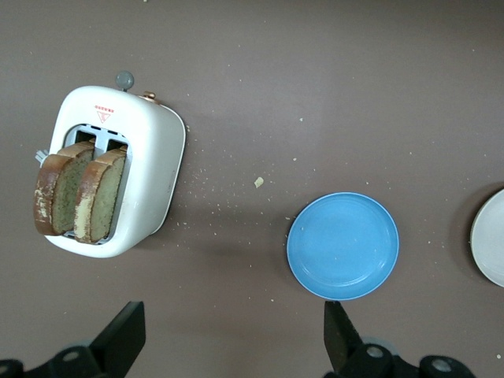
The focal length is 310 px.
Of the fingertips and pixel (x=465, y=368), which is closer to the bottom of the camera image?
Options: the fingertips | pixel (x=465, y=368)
pixel (x=465, y=368)
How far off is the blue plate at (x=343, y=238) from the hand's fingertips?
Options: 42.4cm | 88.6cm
42.4cm
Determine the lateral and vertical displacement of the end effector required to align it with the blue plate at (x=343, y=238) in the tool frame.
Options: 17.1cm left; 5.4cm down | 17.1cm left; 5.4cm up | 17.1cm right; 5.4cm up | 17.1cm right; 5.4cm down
17.1cm right; 5.4cm down
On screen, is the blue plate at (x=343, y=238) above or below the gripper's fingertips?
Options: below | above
above
